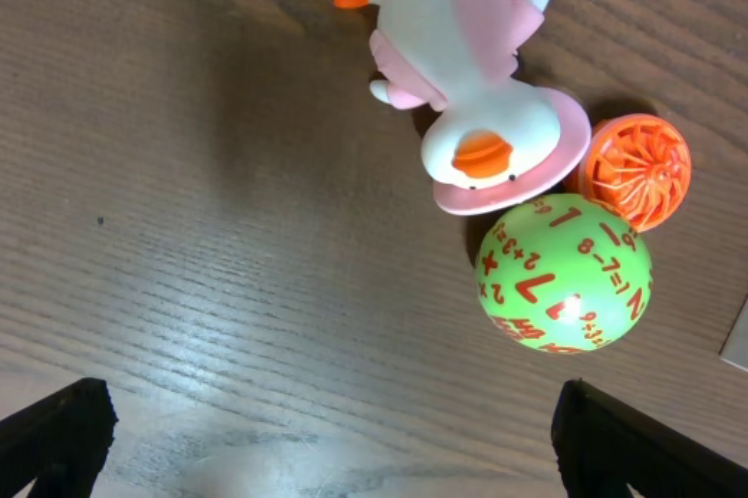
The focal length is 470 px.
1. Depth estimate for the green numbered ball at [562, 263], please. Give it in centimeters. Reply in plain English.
The green numbered ball at [562, 263] lies at roughly 16.6 cm from the camera.
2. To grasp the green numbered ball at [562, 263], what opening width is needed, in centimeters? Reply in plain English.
A gripper closing on the green numbered ball at [562, 263] needs an opening of about 6.1 cm.
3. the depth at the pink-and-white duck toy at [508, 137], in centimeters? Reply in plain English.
The z-distance from the camera to the pink-and-white duck toy at [508, 137] is 16.7 cm.
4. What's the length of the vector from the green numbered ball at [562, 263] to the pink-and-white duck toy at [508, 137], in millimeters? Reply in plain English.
Between the green numbered ball at [562, 263] and the pink-and-white duck toy at [508, 137], the distance is 49 mm.
